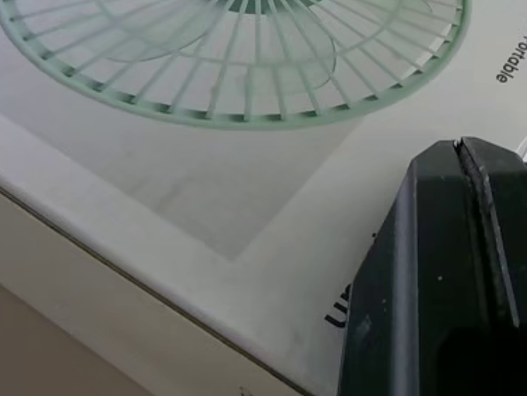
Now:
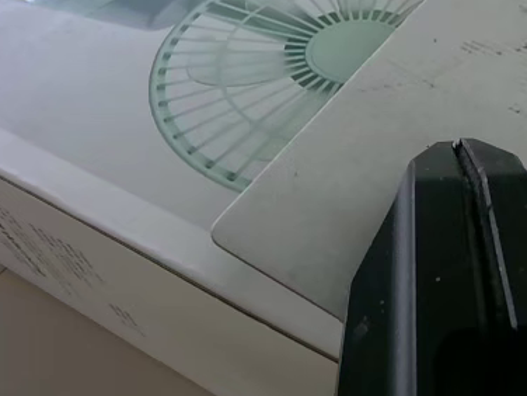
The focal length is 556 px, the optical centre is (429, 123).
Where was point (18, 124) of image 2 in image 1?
out of view
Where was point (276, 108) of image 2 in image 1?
[145, 7]
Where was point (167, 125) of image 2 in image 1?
[5, 5]
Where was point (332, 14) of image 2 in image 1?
out of view
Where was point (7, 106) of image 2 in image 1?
out of view
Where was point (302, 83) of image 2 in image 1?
out of view
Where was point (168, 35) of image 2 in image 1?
out of view
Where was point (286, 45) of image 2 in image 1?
out of view
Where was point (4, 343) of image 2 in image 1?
out of view
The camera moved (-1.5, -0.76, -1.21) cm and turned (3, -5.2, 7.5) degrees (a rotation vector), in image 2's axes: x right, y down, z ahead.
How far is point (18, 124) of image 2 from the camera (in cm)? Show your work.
Same point in image 1: out of view, so can't triangulate
Depth ~ 13.1 cm
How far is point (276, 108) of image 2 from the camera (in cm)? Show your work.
Same point in image 1: (145, 7)
Lens distortion: small
Corrected for the turn = (145, 7) rotated by (-3, 5.2, -7.5) degrees = (198, 74)
Parallax in x = 198 - 276 = -78 px
Pixels from centre = 198 - 429 = -231 px
Depth = (focal length * move right - pixels from centre * move ahead) / parallax = (556 * (-1.5) - (-231) * (-1.21)) / (-78) = (-834 - 279.51) / (-78) = -1113.51 / (-78) = 14.3 cm
